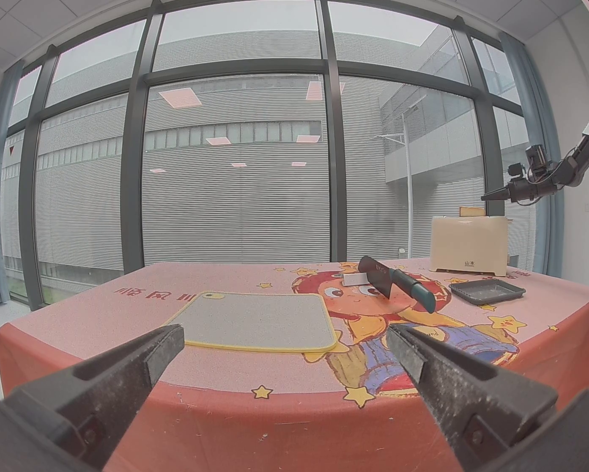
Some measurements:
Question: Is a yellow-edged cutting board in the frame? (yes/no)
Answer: Yes.

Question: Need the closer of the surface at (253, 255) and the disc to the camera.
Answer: Not in frame.

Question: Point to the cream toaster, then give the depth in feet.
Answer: (468, 243), 1.7 ft

